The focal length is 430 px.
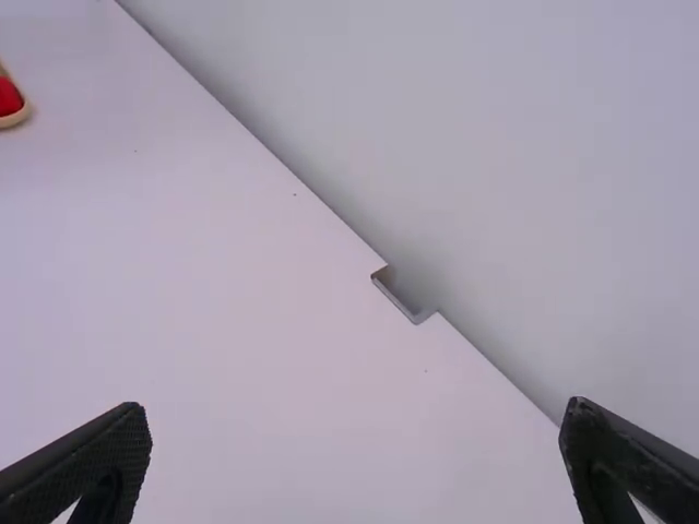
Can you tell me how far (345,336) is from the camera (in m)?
0.356

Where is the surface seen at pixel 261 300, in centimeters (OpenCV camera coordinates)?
(-7.4, 2.8, 35.7)

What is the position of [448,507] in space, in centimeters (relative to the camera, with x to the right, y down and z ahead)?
(6.5, 16.1, 28.5)

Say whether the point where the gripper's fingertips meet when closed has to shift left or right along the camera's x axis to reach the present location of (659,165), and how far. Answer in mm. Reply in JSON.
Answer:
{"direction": "right", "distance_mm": 184}

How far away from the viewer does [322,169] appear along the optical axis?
48.2cm

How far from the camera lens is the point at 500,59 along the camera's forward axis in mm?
300

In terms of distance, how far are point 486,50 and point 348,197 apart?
205 mm

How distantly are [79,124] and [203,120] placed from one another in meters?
0.129

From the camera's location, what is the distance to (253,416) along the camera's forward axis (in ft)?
0.955

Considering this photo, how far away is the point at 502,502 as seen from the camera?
297 millimetres

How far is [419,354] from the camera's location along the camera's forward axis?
365 mm

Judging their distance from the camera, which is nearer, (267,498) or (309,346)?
(267,498)

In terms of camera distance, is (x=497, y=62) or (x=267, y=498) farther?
(x=497, y=62)

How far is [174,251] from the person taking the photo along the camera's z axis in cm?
36.6

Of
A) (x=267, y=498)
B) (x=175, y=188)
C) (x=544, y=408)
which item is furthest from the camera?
(x=175, y=188)

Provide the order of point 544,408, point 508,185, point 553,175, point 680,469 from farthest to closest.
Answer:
point 544,408
point 508,185
point 553,175
point 680,469

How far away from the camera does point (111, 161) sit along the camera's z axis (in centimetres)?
41.8

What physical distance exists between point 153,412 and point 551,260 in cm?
30.2

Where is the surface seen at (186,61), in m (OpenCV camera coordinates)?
(-0.237, -0.296, 0.612)

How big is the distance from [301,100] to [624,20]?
1.015 ft

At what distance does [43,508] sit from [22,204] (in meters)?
0.380

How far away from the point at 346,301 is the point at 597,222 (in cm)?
20.4

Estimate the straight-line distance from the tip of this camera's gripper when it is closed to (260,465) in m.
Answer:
0.208

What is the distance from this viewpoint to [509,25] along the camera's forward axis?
0.288 metres

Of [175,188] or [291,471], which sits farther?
[175,188]

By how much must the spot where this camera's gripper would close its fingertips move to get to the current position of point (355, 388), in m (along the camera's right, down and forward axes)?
(0.003, 0.057, 0.232)

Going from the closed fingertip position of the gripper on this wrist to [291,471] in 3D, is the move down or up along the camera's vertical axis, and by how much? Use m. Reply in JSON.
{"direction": "down", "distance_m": 0.096}
